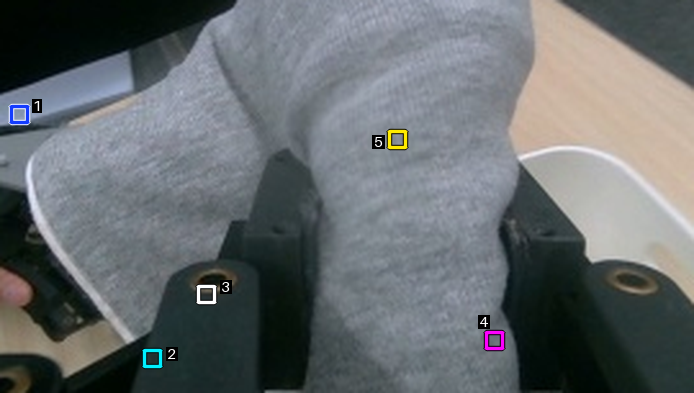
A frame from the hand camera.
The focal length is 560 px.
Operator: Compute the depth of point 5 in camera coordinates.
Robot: It's roughly 7.9 cm from the lens.
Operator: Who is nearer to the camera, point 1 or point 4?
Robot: That would be point 4.
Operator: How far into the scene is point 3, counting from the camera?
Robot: I'd estimate 7.0 cm.
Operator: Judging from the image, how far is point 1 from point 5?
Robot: Around 145.6 cm.
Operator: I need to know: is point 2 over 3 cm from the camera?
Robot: Yes.
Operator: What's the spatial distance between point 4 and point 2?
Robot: Somewhere around 4.4 cm.
